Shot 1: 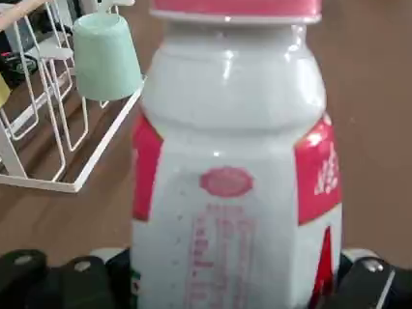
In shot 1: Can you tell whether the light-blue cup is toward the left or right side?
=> left
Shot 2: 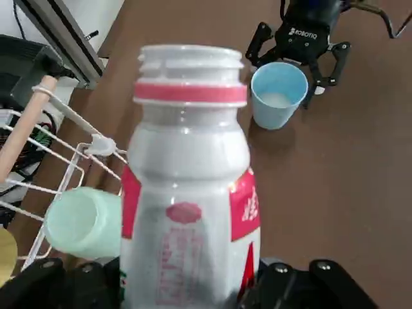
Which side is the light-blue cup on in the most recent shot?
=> right
